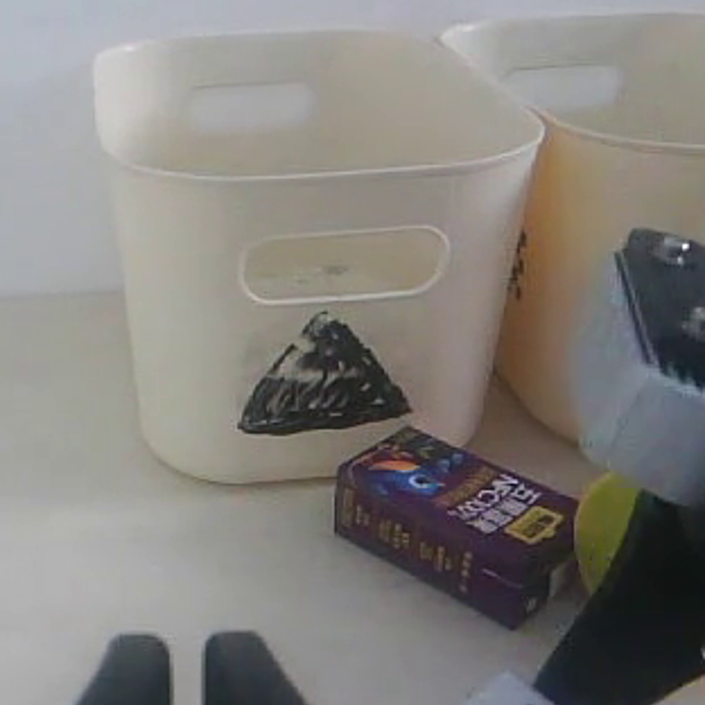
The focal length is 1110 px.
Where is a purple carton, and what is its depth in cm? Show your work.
Position in the image: (462, 523)
Edge pixels: (347, 466), (567, 576)
Size in pixels = √((567 - 347)² + (576 - 466)²) = 246 px
Physical size ≈ 9.2 cm
Distance from the camera = focal length × physical size / size in pixels = 1110 × 9.2 / 246 = 41.5 cm
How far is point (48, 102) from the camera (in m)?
0.618
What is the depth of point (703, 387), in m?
0.189
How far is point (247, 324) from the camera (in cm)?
43.3
